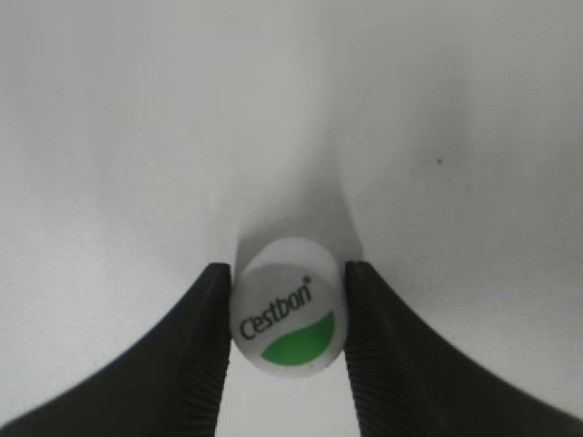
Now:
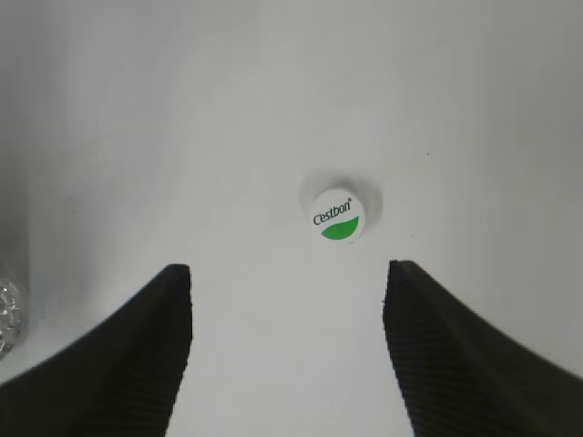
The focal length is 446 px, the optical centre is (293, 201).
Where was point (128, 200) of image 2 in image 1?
out of view
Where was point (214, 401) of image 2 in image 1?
out of view
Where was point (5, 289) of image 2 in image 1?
out of view
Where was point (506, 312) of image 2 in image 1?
out of view
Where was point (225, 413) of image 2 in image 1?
out of view
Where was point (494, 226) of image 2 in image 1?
out of view
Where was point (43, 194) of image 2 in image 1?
out of view
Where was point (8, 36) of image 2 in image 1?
out of view
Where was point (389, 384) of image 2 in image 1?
out of view
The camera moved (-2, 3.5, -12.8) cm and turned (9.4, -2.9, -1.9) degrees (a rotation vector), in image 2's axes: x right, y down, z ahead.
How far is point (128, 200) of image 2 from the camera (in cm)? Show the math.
Match in image 1: out of view, so can't triangulate
Estimated depth ≈ 26.9 cm
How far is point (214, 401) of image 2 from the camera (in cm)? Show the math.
Match in image 1: out of view, so can't triangulate
Estimated depth ≈ 26.9 cm
